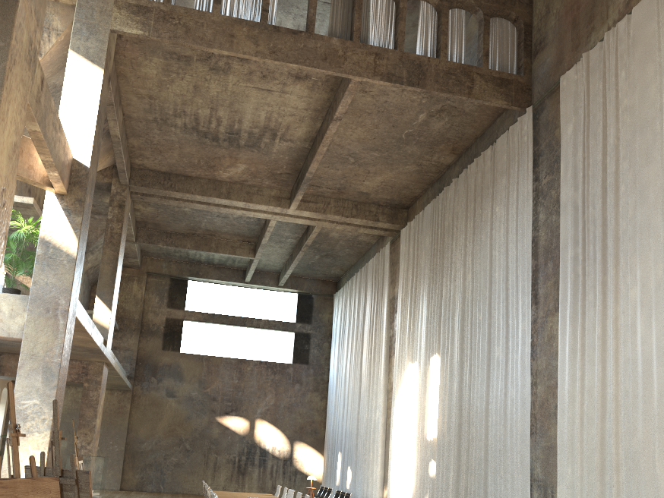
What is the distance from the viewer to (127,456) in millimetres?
25389

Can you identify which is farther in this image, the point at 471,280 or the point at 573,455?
the point at 471,280

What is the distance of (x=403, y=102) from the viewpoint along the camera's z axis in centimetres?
1478

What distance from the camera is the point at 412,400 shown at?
17.2 m

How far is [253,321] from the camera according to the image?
28075mm

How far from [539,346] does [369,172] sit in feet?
26.1

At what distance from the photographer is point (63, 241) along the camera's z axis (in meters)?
10.8

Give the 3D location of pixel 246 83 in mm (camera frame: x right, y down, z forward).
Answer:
(-1795, -3430, 14492)

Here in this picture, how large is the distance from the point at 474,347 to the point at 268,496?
646 cm

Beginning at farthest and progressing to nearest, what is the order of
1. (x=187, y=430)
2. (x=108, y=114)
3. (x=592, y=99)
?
1. (x=187, y=430)
2. (x=108, y=114)
3. (x=592, y=99)

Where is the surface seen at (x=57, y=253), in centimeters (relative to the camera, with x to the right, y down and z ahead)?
(-440, 7, 1072)

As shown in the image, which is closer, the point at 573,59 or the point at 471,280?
the point at 573,59

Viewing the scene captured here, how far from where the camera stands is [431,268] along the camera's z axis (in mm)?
17321

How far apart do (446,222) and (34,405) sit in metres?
10.4

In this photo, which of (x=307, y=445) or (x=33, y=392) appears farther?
(x=307, y=445)

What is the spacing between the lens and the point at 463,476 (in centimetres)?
1353

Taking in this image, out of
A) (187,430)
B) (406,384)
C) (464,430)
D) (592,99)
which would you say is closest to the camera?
(592,99)

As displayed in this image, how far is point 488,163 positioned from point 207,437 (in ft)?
56.1

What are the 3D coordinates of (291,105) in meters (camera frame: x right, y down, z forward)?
(-0.90, -3.13, 15.22)

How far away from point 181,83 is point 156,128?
94.4 inches

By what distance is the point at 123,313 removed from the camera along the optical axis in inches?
1049

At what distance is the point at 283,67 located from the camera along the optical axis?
1381 centimetres

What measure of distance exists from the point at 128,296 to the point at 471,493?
59.0 ft
